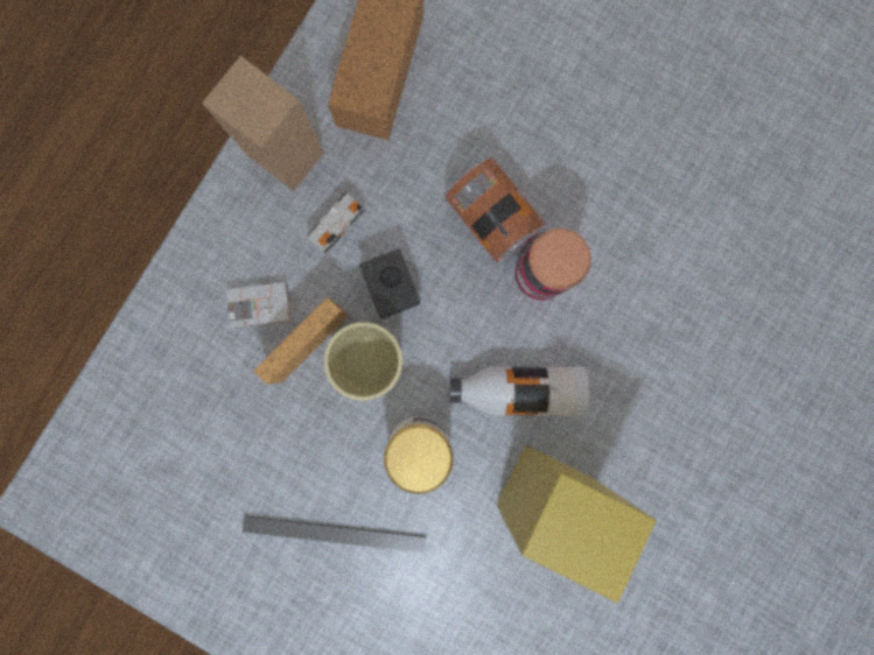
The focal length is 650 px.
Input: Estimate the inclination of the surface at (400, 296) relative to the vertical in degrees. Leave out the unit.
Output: 90
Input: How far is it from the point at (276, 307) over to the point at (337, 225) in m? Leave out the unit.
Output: 0.123
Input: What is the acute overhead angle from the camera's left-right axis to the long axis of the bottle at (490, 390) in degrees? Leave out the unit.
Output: 1
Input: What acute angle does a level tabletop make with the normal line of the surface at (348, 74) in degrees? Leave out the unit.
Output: 90
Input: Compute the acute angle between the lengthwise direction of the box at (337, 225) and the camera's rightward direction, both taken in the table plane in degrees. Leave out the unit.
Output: 49
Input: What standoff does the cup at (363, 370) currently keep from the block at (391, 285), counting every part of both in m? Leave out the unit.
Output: 0.014
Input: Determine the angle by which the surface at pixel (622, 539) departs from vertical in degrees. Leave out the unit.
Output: 90
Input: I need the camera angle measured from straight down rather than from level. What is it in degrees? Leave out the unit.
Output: 3
